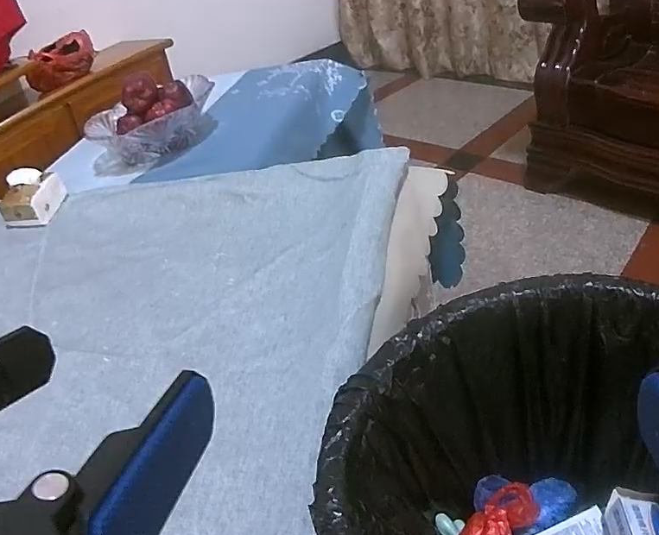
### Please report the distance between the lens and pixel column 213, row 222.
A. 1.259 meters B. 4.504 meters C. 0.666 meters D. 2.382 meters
C

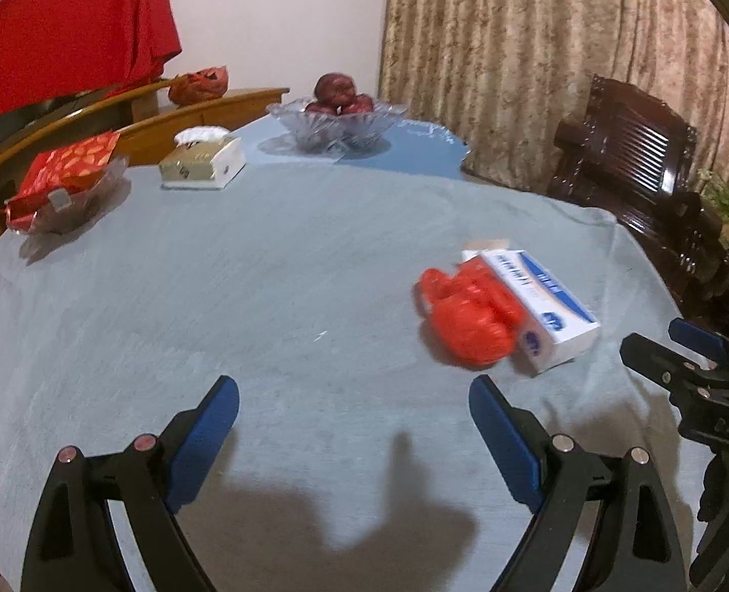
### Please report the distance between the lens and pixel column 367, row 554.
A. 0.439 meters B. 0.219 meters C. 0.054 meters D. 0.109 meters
D

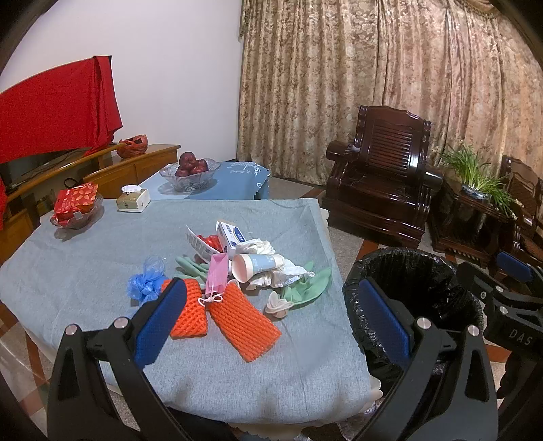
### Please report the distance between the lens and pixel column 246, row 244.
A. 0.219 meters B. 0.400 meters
B

